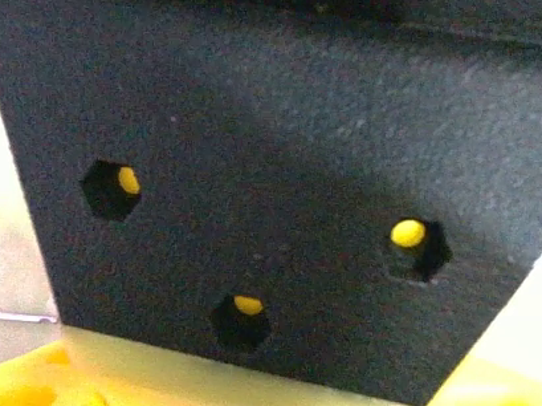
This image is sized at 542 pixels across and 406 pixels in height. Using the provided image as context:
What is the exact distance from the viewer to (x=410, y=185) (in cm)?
4.8

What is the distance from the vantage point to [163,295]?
0.200 feet

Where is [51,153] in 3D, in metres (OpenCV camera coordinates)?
(-0.023, -0.005, 0.052)

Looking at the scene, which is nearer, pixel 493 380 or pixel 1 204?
pixel 493 380

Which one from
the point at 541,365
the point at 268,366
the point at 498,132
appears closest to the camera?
the point at 498,132

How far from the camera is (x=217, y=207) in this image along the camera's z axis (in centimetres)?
5.2

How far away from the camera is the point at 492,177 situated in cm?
4.6

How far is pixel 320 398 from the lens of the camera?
0.065 metres

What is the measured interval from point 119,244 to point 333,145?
0.087 ft

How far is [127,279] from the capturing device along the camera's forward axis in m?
0.061

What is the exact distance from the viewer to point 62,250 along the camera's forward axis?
0.060 m

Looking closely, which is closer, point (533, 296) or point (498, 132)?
point (498, 132)

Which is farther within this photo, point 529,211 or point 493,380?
point 493,380

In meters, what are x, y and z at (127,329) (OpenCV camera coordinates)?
(-0.018, 0.016, 0.067)

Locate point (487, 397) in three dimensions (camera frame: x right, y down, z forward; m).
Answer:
(0.028, 0.025, 0.071)

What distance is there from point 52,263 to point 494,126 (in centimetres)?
5.0

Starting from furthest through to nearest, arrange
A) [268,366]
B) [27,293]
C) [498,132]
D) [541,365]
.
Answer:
[27,293]
[541,365]
[268,366]
[498,132]

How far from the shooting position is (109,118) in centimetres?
4.9

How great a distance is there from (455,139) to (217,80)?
0.021 m

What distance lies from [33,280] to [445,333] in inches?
10.20

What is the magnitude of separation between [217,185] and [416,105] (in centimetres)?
2.0

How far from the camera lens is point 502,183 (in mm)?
47
